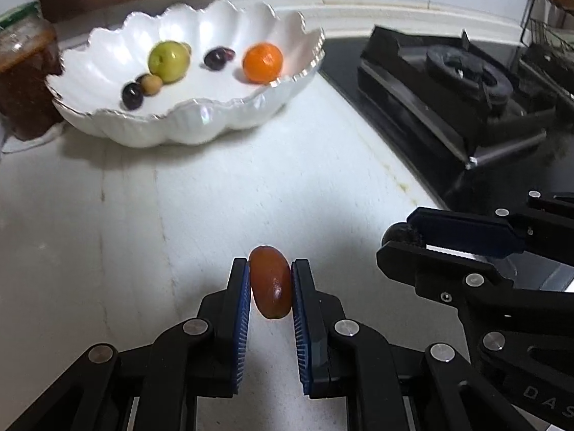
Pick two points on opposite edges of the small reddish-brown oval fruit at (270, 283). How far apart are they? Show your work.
True span ≈ 2.9 cm
Edge pixels: (268, 246), (273, 319)
Apparent span = √((273 − 268)² + (319 − 246)²) = 73 px
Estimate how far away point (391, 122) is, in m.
0.30
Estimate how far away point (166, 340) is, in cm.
7.2
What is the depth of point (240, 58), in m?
0.37
